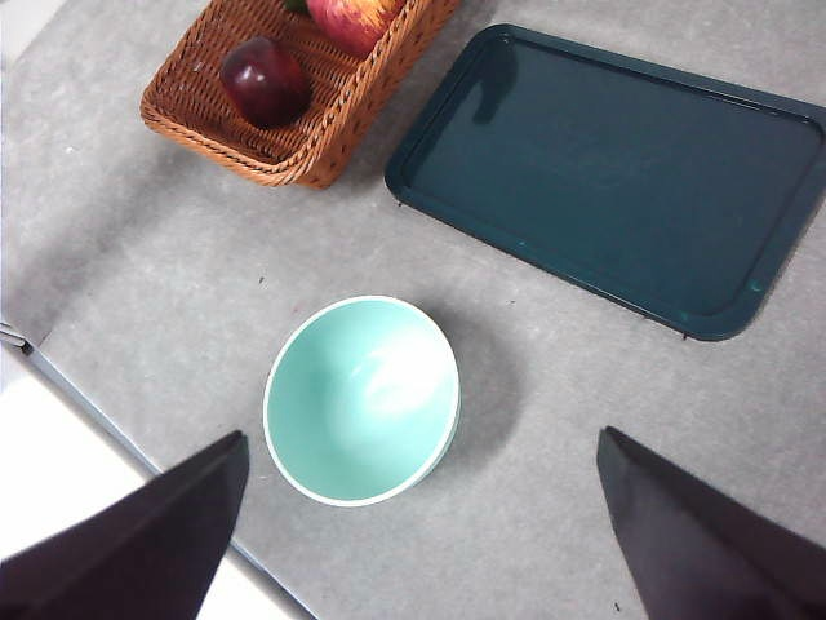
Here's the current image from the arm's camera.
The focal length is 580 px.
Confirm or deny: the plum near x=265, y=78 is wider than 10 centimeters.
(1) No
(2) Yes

1

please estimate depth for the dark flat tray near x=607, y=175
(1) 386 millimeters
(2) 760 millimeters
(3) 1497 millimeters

1

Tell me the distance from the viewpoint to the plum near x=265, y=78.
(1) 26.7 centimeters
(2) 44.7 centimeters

2

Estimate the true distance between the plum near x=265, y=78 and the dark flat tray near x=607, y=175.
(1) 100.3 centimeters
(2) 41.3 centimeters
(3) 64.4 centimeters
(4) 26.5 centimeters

4

